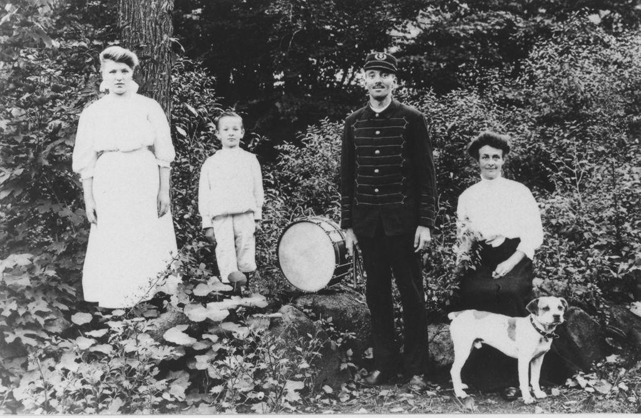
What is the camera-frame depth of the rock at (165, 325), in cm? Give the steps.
Edge pixels: (150, 335), (183, 312)
Real size across the line of sight ≈ 29.1 cm
Size in pixels = sqrt((183 - 150)^2 + (335 - 312)^2) = 40 px
Focal length ≈ 540 px
Depth = focal length * real size / size in pixels = 540 * 29.1 / 40 = 392.9 cm
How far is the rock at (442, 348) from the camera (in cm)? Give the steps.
Edge pixels: (438, 324), (442, 367)
Real size across the line of sight ≈ 33.0 cm
Size in pixels = sqrt((442 - 438)^2 + (367 - 324)^2) = 43 px
Depth = focal length * real size / size in pixels = 540 * 33.0 / 43 = 414.4 cm
